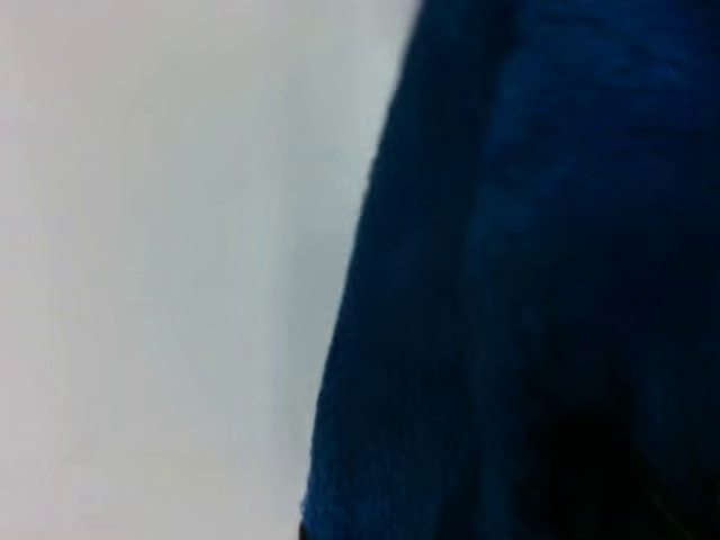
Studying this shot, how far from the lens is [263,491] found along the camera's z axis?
0.458 feet

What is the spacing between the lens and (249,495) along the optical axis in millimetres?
140

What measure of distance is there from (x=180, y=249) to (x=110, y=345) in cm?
2.7

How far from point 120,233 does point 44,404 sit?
42 millimetres

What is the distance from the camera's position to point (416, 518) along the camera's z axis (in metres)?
0.119

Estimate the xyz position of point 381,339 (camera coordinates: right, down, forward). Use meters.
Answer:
(0.005, 0.011, 0.118)

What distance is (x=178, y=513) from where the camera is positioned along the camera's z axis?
0.474 ft

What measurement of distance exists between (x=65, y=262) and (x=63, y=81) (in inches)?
1.31

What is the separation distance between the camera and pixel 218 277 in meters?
0.125

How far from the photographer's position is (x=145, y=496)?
5.69 inches

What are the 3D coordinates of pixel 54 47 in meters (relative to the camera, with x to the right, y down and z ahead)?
(-0.051, -0.039, 0.118)

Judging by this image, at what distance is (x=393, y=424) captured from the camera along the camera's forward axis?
11.8 centimetres

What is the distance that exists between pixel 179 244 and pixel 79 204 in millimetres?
19

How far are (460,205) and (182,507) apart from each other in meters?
0.086

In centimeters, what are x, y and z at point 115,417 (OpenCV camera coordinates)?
(-4.9, 2.9, 14.1)

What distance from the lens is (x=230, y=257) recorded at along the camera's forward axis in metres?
0.123

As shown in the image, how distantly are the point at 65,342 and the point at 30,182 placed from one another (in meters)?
0.032

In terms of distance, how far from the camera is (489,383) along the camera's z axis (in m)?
0.119

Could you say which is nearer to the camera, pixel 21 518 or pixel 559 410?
pixel 559 410

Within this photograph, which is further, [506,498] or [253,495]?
[253,495]

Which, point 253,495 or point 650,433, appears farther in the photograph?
point 253,495
